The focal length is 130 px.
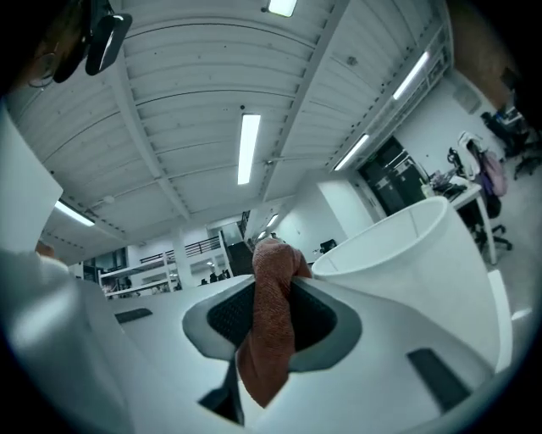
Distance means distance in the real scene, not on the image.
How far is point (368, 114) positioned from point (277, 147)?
7.546 ft

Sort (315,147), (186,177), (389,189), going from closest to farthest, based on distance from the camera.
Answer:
(186,177)
(315,147)
(389,189)

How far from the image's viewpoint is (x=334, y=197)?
3.187 m

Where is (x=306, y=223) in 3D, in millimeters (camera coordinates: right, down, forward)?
(1115, 321, 4042)

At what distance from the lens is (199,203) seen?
2795 mm

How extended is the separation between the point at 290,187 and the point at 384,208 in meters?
3.370

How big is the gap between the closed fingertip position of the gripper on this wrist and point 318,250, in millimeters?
3910

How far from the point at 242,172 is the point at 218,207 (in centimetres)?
172.0

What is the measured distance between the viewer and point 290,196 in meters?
4.079

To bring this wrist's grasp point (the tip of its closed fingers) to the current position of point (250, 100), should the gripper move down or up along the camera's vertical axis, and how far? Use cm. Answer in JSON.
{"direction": "up", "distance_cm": 150.6}

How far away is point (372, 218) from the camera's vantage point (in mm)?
3291

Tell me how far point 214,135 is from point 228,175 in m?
0.953

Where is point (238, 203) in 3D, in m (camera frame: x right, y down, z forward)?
(-0.921, -0.266, 3.448)

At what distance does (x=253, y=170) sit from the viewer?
2622mm

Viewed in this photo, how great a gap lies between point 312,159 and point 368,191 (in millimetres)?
2513

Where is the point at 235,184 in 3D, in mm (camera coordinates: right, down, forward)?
(-826, -655, 2770)

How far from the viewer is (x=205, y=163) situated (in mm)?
1925

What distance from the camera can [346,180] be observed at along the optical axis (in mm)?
3653

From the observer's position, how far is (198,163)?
186.6 centimetres

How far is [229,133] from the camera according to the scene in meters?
1.646

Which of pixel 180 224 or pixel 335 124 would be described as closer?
pixel 335 124

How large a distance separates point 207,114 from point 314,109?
1.669m

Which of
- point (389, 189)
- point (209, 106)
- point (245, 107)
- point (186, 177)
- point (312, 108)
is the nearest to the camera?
point (209, 106)

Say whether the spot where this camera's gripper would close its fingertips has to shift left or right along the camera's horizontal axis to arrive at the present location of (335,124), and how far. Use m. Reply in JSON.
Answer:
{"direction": "right", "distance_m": 1.321}

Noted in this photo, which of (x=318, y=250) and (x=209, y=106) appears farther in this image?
(x=318, y=250)

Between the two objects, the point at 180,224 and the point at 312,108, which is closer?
the point at 312,108

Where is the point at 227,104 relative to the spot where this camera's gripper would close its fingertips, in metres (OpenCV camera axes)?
(-0.545, -1.407, 1.149)
